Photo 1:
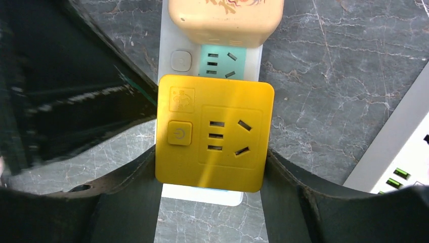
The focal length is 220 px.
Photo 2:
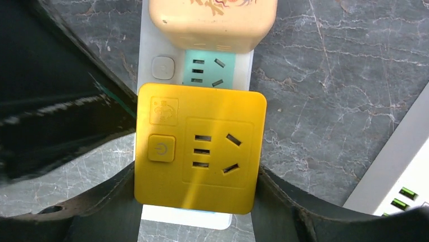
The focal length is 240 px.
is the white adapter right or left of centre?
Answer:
Right
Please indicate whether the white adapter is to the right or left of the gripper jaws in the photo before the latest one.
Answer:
Right
